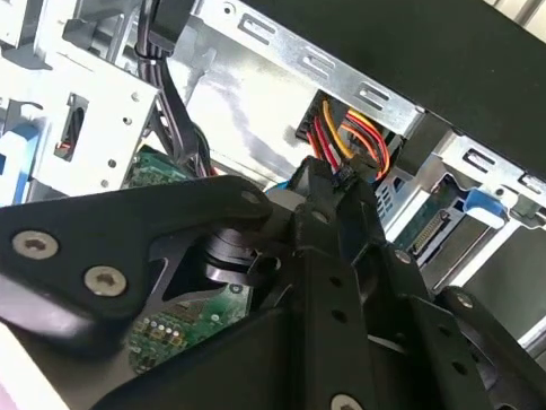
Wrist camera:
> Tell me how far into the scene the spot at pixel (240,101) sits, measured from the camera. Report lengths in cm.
33.3 centimetres
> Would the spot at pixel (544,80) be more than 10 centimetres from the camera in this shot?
yes
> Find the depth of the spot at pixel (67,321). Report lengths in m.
0.065 metres
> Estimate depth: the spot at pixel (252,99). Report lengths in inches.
13.1 inches
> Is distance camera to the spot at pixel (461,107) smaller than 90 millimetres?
no
